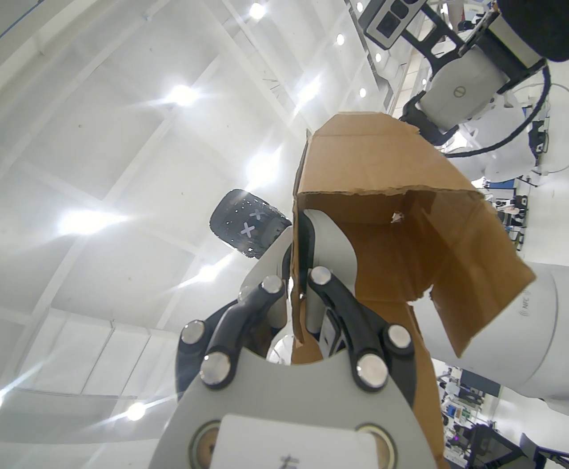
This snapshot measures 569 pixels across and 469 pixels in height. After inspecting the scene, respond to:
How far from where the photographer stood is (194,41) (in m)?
3.164

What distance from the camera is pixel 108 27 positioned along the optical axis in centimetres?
270.9

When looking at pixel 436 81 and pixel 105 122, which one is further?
pixel 105 122

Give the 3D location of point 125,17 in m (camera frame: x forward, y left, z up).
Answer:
(2.769, 2.526, 3.088)

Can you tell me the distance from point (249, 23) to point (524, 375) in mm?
4897

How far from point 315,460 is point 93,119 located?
441.5 cm

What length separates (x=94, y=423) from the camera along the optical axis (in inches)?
124.69

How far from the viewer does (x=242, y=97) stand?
360.1 cm

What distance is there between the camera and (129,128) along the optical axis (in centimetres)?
311.4

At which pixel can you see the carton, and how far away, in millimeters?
(378, 164), 109 millimeters

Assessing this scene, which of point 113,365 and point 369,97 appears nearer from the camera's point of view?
point 113,365

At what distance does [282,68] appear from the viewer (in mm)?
3842

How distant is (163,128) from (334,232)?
4048mm

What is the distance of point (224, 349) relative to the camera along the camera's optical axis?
0.208 feet

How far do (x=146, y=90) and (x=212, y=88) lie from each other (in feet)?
3.290

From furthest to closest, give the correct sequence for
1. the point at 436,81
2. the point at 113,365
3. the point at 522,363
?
the point at 113,365
the point at 522,363
the point at 436,81

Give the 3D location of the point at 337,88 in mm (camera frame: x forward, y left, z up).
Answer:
(4471, -916, 2903)

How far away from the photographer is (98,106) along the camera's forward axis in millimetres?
2866
